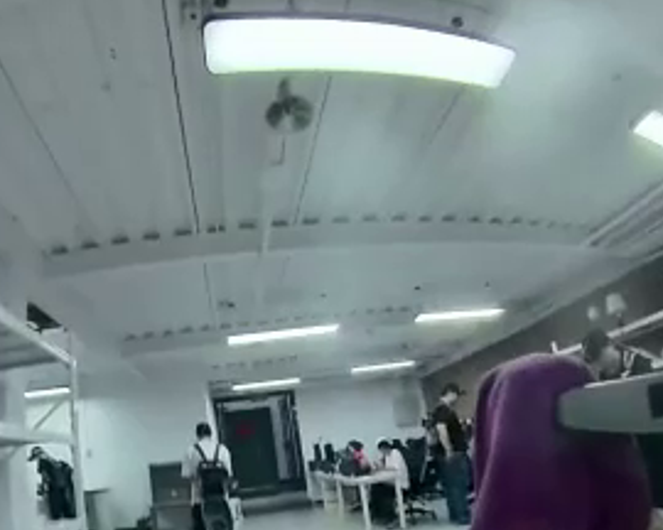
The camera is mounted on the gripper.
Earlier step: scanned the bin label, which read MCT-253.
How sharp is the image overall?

Blurry and low resolution

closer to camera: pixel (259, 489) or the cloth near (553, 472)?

cloth near (553, 472)

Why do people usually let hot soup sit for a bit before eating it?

So it cools down enough not to burn their mouth.

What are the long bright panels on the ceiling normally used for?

Lighting the room

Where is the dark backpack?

It's on the back of a person standing near the dark doorway.

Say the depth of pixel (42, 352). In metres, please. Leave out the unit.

1.38

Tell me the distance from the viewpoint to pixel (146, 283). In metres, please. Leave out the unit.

3.14

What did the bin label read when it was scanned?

MCT-253

